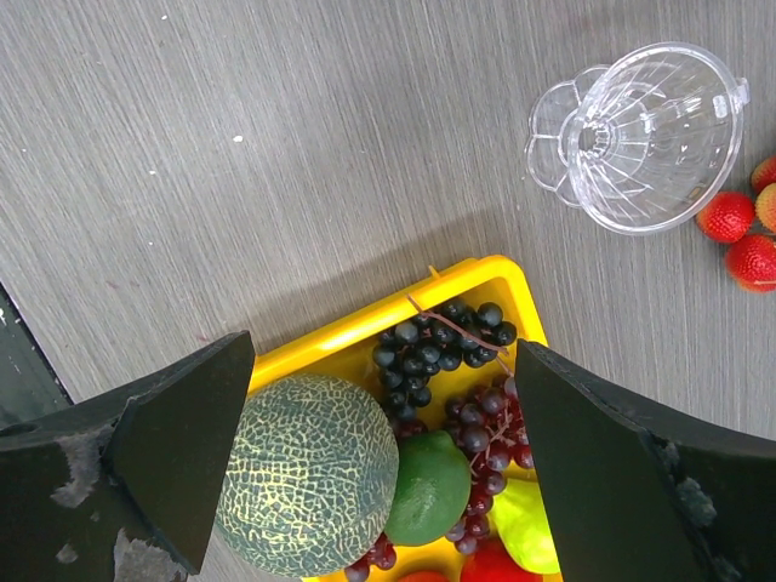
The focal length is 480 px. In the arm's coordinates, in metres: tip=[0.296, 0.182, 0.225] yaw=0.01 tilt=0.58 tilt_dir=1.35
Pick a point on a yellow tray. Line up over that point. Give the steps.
Yellow tray: at (489, 272)
Going straight down, the gripper lands at: (344, 227)
Offset right in the picture ≈ 0.090 m
Offset up in the picture ≈ -0.020 m
Picture right, in the arm's axes = (cos(yaw), sin(yaw)) = (cos(0.01), sin(0.01)) = (1.000, 0.010)
Picture up, in the arm's axes = (-sin(yaw), cos(yaw)) = (-0.010, 1.000)
Move = offset right · picture right + offset up · picture up = 0.090 · (1.000, 0.010) + (-0.020) · (-0.010, 1.000) = (0.090, -0.019) m
Target = tip + move = (0.296, 0.182) + (0.090, -0.019) = (0.386, 0.163) m
Distance to move = √(0.090² + (-0.019)²) = 0.092 m
Lined up to begin with (within 0.02 m)? 0.092 ≥ 0.02, so no
